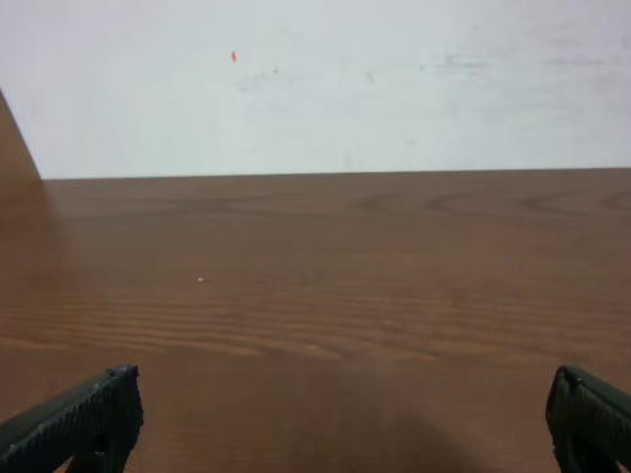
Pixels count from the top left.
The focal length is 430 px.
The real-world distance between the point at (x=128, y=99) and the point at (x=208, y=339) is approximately 41.2cm.
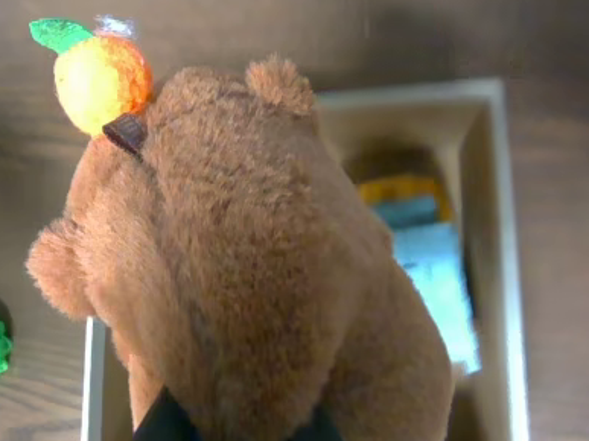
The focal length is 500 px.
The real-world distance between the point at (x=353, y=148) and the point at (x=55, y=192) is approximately 22.2cm.
